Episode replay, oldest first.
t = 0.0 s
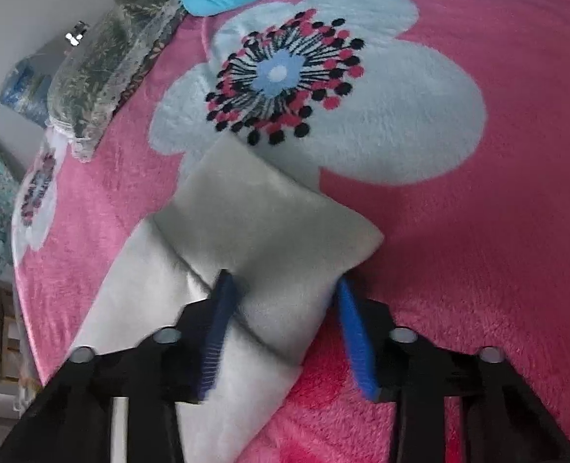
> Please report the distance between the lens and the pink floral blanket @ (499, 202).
Around 91 mm.
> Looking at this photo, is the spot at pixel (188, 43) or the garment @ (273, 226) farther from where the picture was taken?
The spot at pixel (188, 43).
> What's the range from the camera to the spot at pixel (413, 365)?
Around 66 mm.
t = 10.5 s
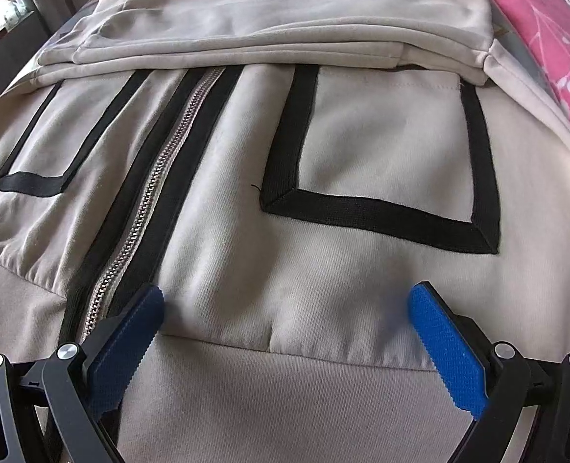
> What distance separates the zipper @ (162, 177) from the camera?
Around 142 mm.
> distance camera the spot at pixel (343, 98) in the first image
Around 141 mm.
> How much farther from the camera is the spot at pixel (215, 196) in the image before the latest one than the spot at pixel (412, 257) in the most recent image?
36 mm.
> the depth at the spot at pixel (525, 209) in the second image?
Around 116 mm.
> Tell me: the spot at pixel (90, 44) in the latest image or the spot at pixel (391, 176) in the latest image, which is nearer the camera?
The spot at pixel (391, 176) in the latest image.
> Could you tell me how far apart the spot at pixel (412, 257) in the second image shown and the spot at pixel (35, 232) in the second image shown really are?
Around 189 mm.
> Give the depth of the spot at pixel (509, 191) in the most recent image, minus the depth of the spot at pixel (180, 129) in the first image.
-84 mm.
